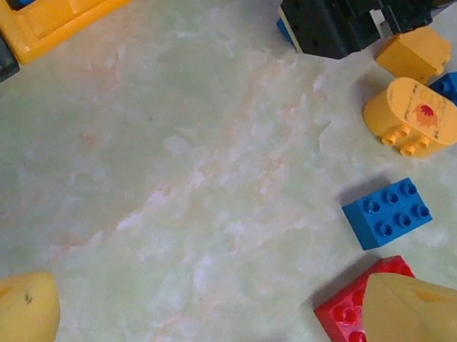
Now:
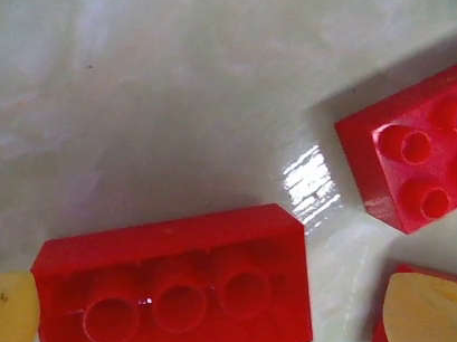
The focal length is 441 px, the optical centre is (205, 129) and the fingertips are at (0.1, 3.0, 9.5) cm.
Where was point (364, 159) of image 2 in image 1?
[330, 325]
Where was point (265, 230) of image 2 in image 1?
out of view
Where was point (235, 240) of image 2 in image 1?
out of view
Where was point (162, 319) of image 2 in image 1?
out of view
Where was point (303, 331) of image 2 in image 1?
out of view
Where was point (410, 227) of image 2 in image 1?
out of view
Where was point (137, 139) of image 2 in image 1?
[225, 332]
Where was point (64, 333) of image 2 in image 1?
out of view
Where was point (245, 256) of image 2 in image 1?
out of view
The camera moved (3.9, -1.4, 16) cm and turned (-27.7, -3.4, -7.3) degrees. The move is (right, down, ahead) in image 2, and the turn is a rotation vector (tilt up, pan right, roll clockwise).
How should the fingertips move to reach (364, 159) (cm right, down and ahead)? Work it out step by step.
Same point in image 1: (330, 325)
Lens distortion: too large to triangulate
Depth ≈ 12.2 cm
Right of the camera = (x − centre x) × depth / focal length = (364 − 205) × 12.2 / 441 = 4.4 cm
Down from the camera = (y − centre y) × depth / focal length = (159 − 129) × 12.2 / 441 = 0.8 cm
From the fingertips = (right, down, depth) − fingertips = (4.4, 0.8, 12.2) − (0.1, 3.0, 9.5) = (4.3, -2.2, 2.7) cm
Would closing now pinch that exact spot? no
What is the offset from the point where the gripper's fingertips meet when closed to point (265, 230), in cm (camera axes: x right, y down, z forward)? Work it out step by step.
Same point in image 1: out of view, so can't triangulate
Depth ≈ 10.6 cm
Right of the camera = (x − centre x) × depth / focal length = (265 − 205) × 10.6 / 441 = 1.4 cm
Down from the camera = (y − centre y) × depth / focal length = (230 − 129) × 10.6 / 441 = 2.4 cm
From the fingertips = (right, down, depth) − fingertips = (1.4, 2.4, 10.6) − (0.1, 3.0, 9.5) = (1.3, -0.6, 1.1) cm
Would closing now pinch that exact spot? maybe
